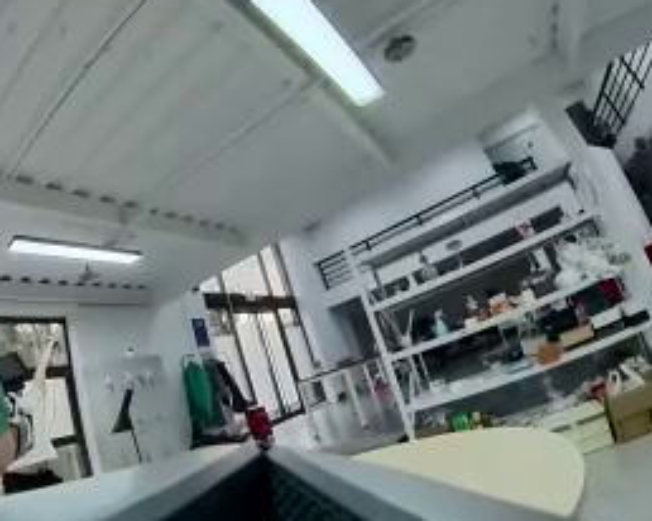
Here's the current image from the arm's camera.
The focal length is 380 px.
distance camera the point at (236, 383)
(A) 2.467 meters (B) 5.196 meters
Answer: B
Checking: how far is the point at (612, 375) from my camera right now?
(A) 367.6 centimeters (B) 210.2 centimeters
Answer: B
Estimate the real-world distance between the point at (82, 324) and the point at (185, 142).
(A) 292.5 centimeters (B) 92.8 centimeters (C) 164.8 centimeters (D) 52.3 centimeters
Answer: A
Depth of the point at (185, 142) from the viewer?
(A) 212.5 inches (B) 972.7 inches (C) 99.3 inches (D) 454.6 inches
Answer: C
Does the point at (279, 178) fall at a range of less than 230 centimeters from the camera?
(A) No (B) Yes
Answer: A
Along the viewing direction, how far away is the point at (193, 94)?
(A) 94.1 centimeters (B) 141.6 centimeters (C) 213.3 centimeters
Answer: C
